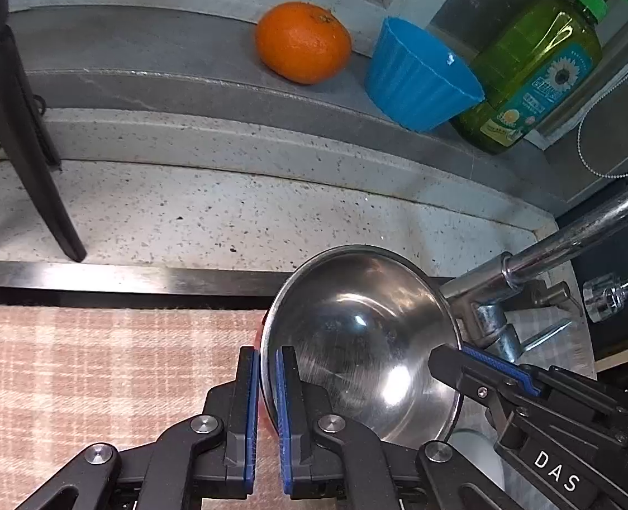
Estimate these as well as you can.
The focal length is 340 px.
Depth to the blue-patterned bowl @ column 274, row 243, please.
I can't see the blue-patterned bowl here.
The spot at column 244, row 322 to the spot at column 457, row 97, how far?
236 millimetres
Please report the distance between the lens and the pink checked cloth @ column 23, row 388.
127 millimetres
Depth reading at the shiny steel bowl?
172 millimetres
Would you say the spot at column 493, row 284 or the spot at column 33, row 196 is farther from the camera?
The spot at column 493, row 284
